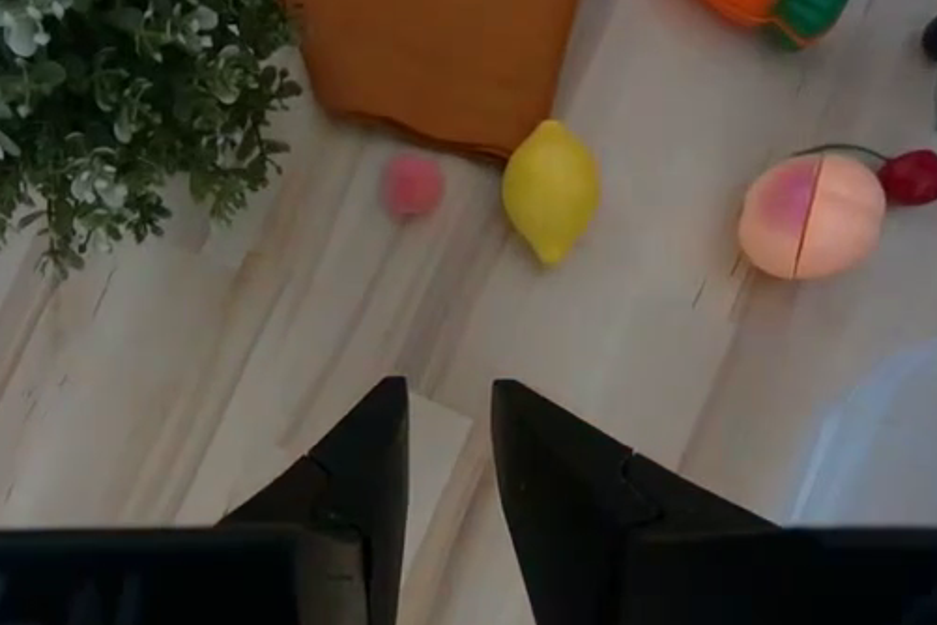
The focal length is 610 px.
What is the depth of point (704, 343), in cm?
28.2
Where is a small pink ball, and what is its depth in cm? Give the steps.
Position in the image: (412, 184)
Endpoints: (412, 152), (412, 218)
Apparent size = 218 - 152 = 66 px
True size: about 3.1 cm
Depth = focal length * true size / apparent size = 610 * 3.1 / 66 = 28.7 cm
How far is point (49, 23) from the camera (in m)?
0.151
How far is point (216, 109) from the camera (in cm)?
18.8
